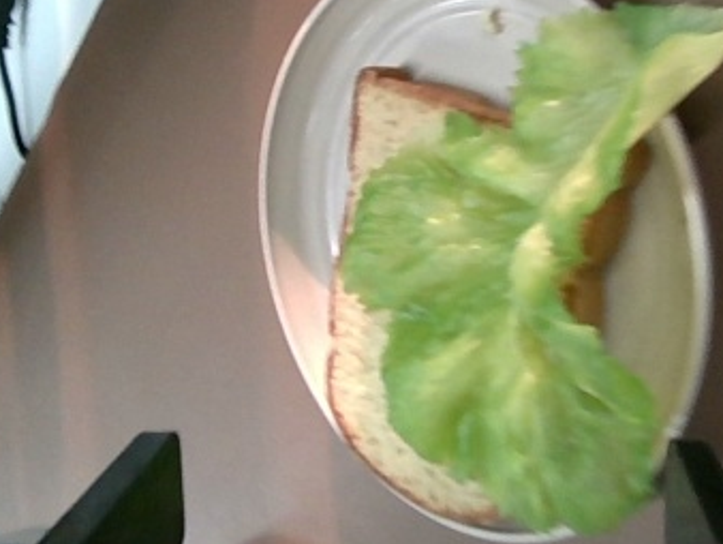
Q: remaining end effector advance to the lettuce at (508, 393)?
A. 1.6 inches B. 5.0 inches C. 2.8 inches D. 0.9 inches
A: C. 2.8 inches
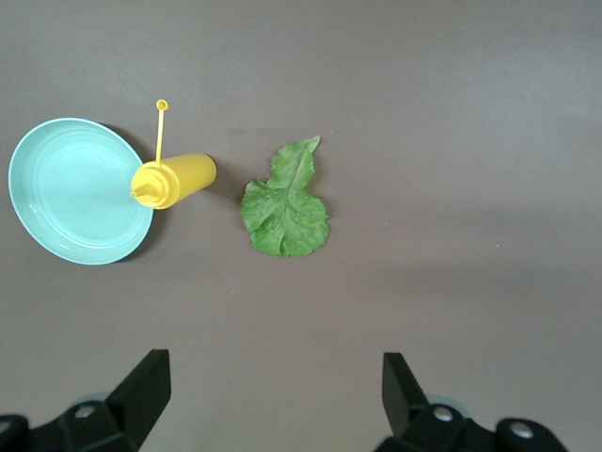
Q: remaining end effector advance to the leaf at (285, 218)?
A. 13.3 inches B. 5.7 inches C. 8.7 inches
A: A. 13.3 inches
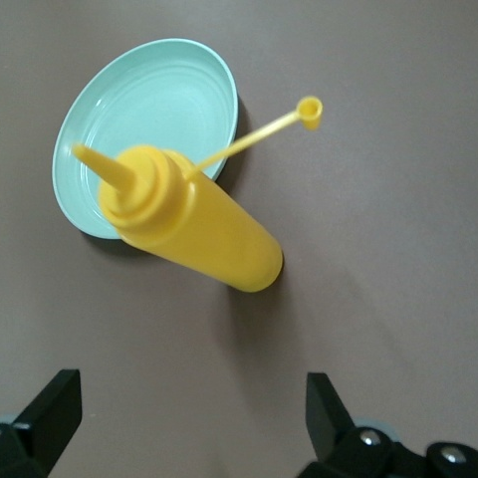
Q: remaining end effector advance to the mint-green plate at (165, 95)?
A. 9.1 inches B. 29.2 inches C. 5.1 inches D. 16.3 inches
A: A. 9.1 inches
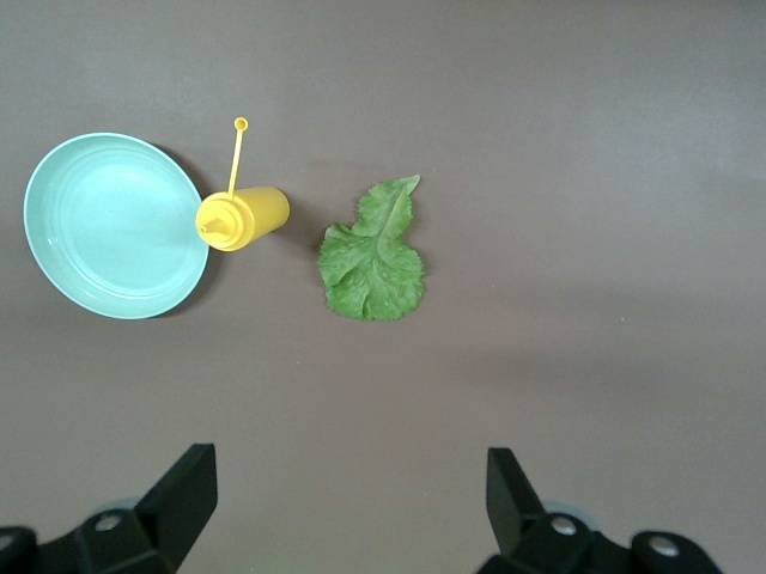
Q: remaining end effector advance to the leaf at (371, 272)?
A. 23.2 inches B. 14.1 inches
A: B. 14.1 inches
